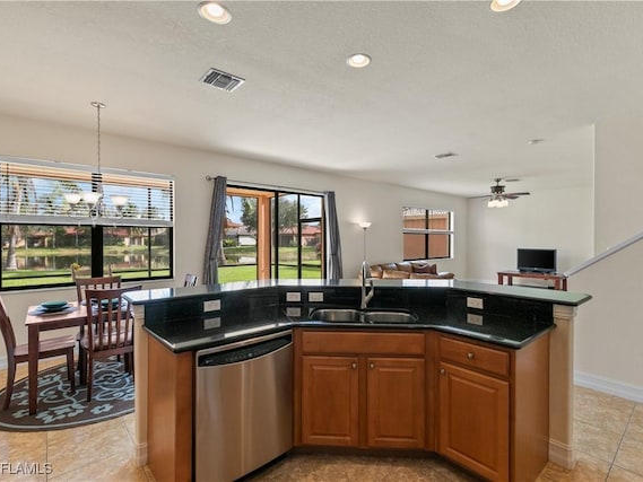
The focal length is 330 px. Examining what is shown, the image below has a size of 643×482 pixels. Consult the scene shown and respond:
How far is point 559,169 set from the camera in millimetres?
6089

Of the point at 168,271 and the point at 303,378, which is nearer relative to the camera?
the point at 303,378

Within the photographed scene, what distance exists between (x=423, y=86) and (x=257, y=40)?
4.82 feet

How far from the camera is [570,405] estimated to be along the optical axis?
2.06 m

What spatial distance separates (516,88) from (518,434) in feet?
9.03

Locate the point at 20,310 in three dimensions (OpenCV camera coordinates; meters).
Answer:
(-3.46, 0.81, 3.94)

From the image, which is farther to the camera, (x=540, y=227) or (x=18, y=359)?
(x=540, y=227)

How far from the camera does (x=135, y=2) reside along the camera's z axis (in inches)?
75.6

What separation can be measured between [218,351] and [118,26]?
212cm

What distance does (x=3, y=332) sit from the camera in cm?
281

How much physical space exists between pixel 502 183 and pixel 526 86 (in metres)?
5.30

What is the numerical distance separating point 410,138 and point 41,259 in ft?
15.9

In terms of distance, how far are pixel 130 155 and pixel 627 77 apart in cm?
542

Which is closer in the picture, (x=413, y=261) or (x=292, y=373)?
(x=292, y=373)

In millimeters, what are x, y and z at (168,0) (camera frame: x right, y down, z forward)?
(-856, -1357, 1884)

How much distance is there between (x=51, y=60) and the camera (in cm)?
257

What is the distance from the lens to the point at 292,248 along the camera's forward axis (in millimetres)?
6568

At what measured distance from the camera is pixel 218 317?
236 cm

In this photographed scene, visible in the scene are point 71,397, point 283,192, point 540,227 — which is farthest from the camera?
point 540,227

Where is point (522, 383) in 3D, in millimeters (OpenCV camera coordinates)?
(1133, 801, 1790)

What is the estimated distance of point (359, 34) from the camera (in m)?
2.14

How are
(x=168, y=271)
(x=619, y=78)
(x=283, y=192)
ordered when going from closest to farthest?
(x=619, y=78), (x=168, y=271), (x=283, y=192)

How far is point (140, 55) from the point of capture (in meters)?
2.46
